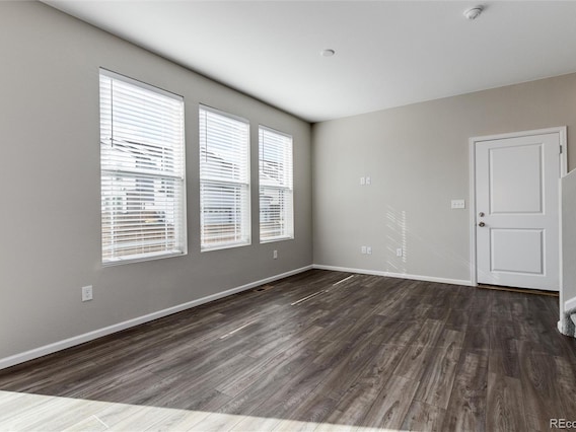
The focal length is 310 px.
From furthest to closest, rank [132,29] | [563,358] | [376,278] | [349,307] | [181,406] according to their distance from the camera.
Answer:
1. [376,278]
2. [349,307]
3. [132,29]
4. [563,358]
5. [181,406]

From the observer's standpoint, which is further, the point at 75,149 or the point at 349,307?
the point at 349,307

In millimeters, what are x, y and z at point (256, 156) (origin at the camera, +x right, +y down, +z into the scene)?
(-469, -876, 4575)

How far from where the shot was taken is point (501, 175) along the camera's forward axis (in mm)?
4228

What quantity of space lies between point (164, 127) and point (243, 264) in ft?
6.66

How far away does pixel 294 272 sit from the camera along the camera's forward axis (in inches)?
212

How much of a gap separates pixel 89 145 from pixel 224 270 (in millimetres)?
2067

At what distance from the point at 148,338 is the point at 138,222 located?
1105 millimetres

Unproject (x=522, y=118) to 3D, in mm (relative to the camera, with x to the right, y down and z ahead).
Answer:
(3118, -1299, 4077)

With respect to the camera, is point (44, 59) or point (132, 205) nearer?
point (44, 59)

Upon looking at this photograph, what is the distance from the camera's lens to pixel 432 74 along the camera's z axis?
3.77 meters

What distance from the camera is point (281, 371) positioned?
2.17 m

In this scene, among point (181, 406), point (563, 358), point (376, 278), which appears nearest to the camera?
point (181, 406)

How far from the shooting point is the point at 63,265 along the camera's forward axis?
255 centimetres

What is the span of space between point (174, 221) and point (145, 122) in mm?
1081

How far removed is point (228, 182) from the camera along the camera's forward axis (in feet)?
13.5

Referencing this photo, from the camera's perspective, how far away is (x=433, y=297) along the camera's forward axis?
392 cm

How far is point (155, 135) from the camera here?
3.26 metres

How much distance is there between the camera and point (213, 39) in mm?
2966

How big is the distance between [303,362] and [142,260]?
1.88 meters

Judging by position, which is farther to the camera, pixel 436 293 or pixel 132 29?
pixel 436 293

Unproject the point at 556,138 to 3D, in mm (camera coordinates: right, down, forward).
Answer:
(3410, -986, 3899)

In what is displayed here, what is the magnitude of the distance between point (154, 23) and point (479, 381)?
3.74 metres
